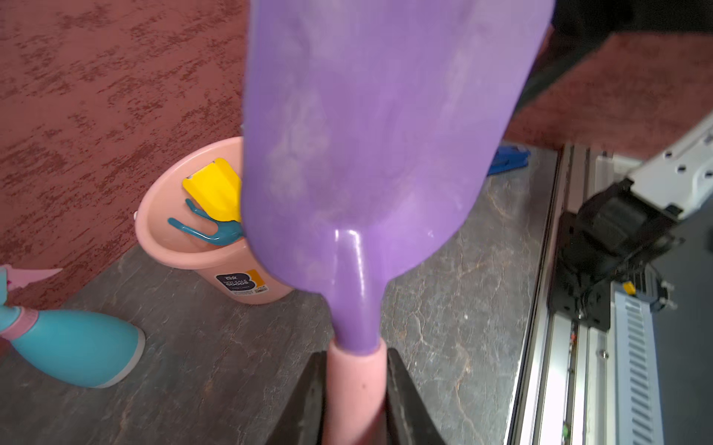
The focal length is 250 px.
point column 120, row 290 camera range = 46.3 cm
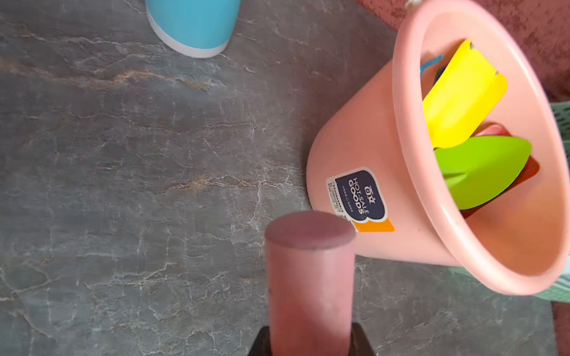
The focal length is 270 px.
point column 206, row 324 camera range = 24.4 cm
